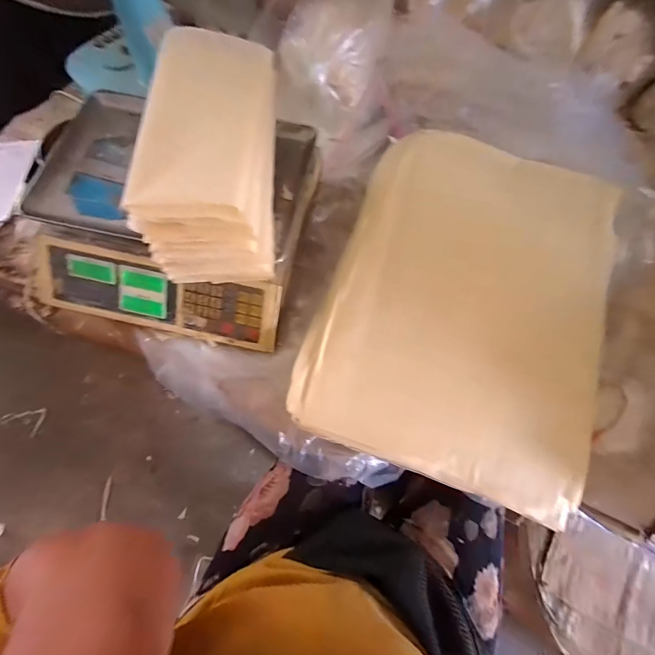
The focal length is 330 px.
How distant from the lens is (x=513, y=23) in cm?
62.0

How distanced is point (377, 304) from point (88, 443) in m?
0.902

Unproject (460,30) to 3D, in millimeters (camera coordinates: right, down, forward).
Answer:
(262, -584, 651)

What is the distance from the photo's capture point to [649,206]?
1.660 feet

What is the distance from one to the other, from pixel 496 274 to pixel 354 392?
0.250 meters

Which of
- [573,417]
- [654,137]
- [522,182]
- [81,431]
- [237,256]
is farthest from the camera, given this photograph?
[81,431]

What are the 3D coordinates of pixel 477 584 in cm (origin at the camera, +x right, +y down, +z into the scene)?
(18.7, 32.0, 41.2)

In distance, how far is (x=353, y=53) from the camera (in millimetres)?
557

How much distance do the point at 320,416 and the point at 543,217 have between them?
1.375 ft

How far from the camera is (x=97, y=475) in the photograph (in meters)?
0.865

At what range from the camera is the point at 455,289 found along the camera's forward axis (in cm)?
44.7

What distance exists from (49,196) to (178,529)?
759 mm

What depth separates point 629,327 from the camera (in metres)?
0.482

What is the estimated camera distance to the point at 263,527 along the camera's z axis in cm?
43.6

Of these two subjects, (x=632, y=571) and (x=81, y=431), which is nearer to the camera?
(x=632, y=571)

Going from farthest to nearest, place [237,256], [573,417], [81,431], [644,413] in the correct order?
1. [81,431]
2. [644,413]
3. [573,417]
4. [237,256]

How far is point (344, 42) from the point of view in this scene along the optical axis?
54.8 centimetres

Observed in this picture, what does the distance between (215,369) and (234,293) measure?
0.107 m

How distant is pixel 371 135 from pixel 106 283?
1.696 ft

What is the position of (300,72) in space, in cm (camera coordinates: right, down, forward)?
(-4.7, -45.4, 58.8)

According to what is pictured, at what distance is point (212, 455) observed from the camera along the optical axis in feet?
2.875

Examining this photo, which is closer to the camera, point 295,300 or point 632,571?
point 295,300

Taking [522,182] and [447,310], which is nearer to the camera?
[447,310]
